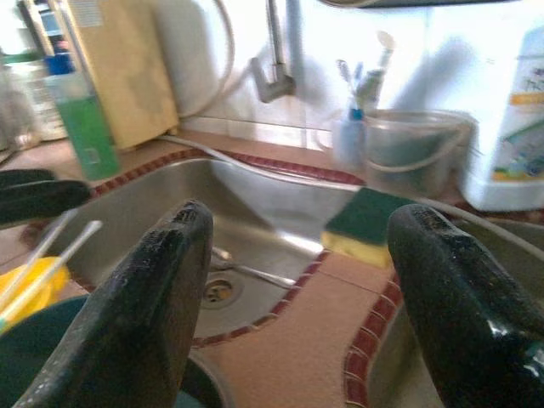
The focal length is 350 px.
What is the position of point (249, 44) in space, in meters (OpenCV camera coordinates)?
(-0.039, -0.267, 0.584)

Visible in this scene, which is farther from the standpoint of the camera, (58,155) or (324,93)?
(58,155)

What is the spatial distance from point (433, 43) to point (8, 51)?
2.780ft

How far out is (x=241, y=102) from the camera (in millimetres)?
654

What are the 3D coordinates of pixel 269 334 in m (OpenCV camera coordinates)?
(-0.002, 0.107, 0.273)

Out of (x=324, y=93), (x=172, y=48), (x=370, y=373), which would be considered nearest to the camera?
(x=370, y=373)

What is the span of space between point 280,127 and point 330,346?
0.443 metres

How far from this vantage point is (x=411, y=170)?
1.268ft

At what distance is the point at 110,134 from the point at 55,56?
0.151m

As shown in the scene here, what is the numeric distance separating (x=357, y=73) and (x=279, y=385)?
350 mm

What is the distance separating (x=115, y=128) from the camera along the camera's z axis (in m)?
0.626

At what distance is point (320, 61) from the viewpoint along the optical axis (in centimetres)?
52.2

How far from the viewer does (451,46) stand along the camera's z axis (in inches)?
16.33

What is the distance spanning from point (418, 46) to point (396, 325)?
1.138 ft

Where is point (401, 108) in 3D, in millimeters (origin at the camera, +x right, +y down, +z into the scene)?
(182, -130, 480)

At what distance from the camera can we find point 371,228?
1.118 feet

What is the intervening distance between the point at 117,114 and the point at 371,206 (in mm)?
494

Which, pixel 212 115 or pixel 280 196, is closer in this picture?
pixel 280 196

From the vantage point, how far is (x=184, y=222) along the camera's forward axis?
0.270ft

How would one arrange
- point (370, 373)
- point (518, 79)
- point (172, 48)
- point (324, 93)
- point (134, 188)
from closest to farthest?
point (370, 373) < point (518, 79) < point (324, 93) < point (134, 188) < point (172, 48)

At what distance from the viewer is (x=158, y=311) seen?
60mm

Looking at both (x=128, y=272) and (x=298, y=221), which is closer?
(x=128, y=272)

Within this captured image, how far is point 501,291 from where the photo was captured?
0.198ft
